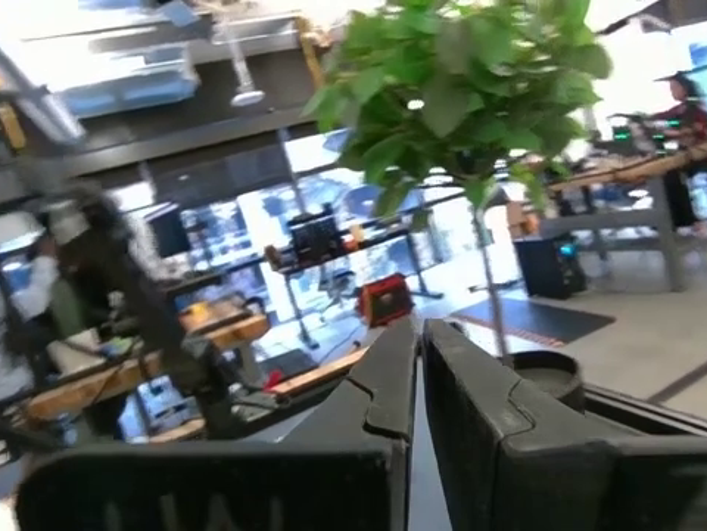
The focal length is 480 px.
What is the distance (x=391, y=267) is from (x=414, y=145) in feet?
15.24

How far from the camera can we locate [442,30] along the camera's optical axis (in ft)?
0.97

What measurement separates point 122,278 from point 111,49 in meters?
4.09

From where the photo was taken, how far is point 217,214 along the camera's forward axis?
478.5 cm

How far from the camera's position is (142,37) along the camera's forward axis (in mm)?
3985

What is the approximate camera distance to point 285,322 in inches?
187.21

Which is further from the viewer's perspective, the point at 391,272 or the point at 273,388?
the point at 391,272

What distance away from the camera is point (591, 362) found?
2441 mm

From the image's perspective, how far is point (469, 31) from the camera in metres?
0.29

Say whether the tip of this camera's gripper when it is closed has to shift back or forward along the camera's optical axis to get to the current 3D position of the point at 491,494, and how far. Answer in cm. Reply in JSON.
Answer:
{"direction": "back", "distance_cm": 4.8}

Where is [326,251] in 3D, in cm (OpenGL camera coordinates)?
(-25.1, 13.3, -460.5)

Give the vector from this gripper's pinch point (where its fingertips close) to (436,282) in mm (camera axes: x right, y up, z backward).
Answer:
(855, -157, -4877)

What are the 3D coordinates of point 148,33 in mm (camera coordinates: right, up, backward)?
(-1663, 1886, -3980)

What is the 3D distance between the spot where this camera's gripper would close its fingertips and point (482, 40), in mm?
248

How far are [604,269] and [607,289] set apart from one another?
407mm

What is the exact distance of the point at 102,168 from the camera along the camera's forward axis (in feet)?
14.98

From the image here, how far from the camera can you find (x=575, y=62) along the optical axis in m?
0.33

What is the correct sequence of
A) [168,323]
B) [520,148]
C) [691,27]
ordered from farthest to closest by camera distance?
[691,27] → [168,323] → [520,148]

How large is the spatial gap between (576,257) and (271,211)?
2897 mm

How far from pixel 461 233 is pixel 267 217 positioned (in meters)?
2.06

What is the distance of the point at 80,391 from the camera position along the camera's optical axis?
1.54 m

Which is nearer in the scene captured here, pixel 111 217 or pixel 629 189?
pixel 111 217

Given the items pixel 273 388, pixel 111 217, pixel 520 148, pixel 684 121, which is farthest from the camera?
pixel 684 121

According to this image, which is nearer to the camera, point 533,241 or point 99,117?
point 533,241

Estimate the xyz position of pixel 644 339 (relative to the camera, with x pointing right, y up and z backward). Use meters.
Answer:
(1.566, -0.400, -2.491)

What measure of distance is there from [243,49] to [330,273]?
2386 mm

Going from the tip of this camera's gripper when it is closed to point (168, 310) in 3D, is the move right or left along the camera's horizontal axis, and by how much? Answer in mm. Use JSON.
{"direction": "left", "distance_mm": 269}
